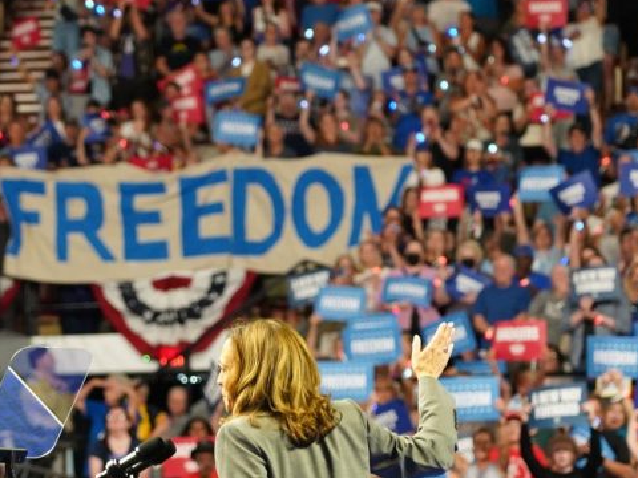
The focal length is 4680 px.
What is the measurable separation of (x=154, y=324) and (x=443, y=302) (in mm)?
3600

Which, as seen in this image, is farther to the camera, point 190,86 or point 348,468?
point 190,86

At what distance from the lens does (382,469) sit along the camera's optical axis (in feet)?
36.4

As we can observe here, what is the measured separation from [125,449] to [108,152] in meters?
6.12

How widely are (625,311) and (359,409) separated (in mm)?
18418

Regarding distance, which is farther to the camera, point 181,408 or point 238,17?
point 238,17

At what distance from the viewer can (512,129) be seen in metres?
33.2

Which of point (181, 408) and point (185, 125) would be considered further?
point (185, 125)

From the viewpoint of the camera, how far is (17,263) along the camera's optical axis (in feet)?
113

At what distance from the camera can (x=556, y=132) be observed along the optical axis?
109 ft

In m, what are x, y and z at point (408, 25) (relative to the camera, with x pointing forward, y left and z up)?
(35.25, -0.67, 1.60)

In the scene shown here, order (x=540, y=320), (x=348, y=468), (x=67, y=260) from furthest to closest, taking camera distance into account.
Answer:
(x=67, y=260) > (x=540, y=320) > (x=348, y=468)

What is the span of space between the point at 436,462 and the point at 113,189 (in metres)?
23.3

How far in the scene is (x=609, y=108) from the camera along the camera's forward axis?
3513 centimetres

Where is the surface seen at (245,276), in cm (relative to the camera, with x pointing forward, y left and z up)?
(3344, 53, -27)

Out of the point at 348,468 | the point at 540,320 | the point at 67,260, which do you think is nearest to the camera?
the point at 348,468

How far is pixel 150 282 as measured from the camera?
33643 millimetres

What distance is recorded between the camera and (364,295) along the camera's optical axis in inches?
1191

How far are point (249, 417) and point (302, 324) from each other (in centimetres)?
2184

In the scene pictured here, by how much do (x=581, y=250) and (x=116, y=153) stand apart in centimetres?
620

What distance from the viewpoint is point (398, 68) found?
3472cm

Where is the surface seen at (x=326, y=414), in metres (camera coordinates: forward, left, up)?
(10.74, -0.02, -0.40)

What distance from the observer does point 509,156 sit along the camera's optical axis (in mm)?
32887
